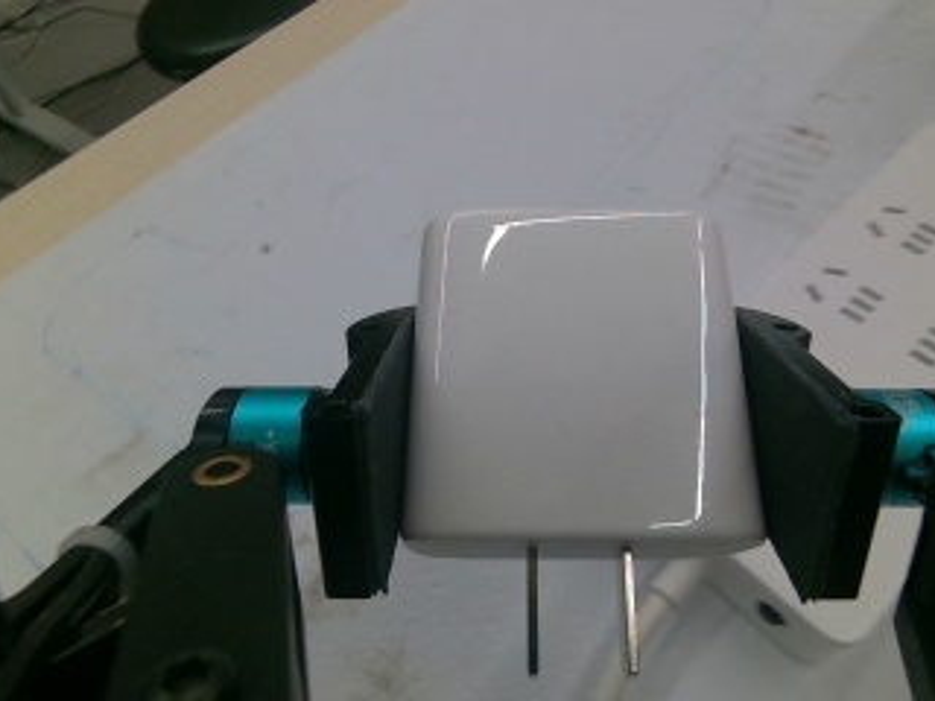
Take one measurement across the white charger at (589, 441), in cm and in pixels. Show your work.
Actual size ≈ 4.9 cm
Edges: (410, 441), (749, 441)
Size in the image = 749 − 410 = 339 px
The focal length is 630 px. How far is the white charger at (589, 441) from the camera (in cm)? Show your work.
Depth = focal length × actual size ÷ size in the image = 630 × 4.9 ÷ 339 = 9.1 cm
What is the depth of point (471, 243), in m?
0.106
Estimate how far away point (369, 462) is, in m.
0.078
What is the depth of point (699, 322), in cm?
9.6
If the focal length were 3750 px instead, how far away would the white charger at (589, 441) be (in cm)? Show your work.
Depth = focal length × actual size ÷ size in the image = 3750 × 4.9 ÷ 339 = 54.2 cm
